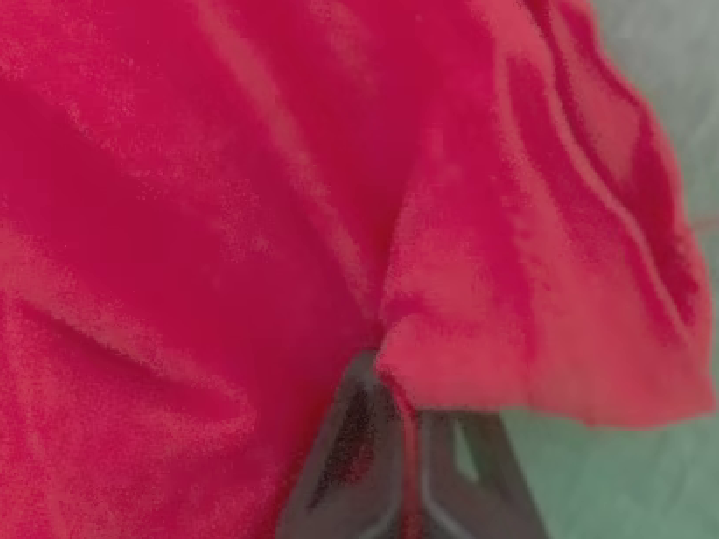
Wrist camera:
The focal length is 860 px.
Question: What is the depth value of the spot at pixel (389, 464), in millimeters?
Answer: That's 79 millimeters.

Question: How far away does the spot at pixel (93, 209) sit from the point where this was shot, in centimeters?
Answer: Around 9.9 centimeters.

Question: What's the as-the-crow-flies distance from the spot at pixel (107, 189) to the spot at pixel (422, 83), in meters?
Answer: Best guess: 0.038 meters.

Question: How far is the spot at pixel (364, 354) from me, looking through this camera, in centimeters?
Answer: The spot at pixel (364, 354) sits about 9.4 centimeters away.

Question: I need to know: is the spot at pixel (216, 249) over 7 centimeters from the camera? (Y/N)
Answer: Y

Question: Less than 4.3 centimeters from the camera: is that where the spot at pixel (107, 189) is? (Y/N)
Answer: N

